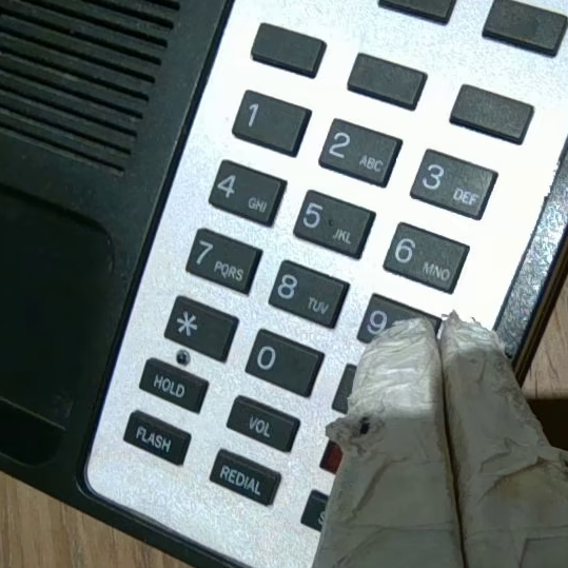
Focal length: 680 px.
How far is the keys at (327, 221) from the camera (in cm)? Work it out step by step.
True size ≈ 1.5 cm
Opposite edges: (300, 212), (367, 236)
Apparent size = √((367 - 300)² + (236 - 212)²) = 71 px
Depth = focal length · true size / apparent size = 680 · 1.5 / 71 = 14.4 cm
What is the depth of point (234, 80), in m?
0.14
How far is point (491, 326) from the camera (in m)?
0.14
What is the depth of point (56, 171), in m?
0.15
